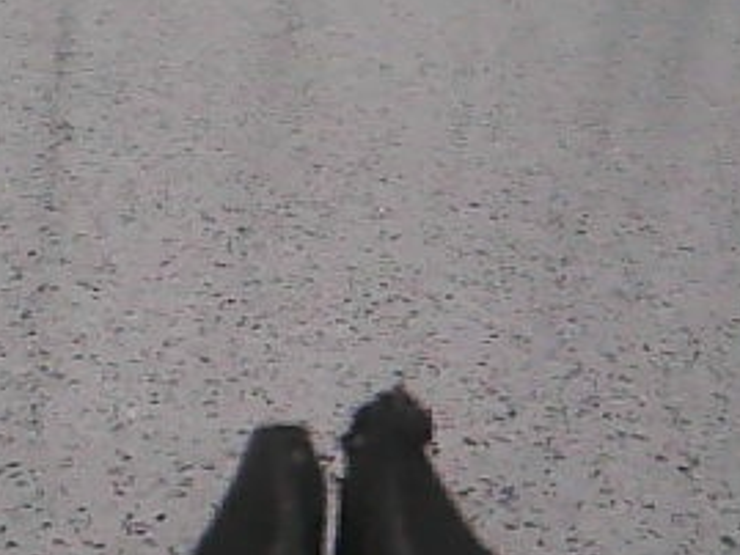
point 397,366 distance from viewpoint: 31.2 cm
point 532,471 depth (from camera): 28.4 cm
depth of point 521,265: 36.6 cm
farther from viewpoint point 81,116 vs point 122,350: point 81,116
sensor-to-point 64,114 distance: 41.4 cm
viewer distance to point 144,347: 30.5 cm
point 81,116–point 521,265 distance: 14.6 cm
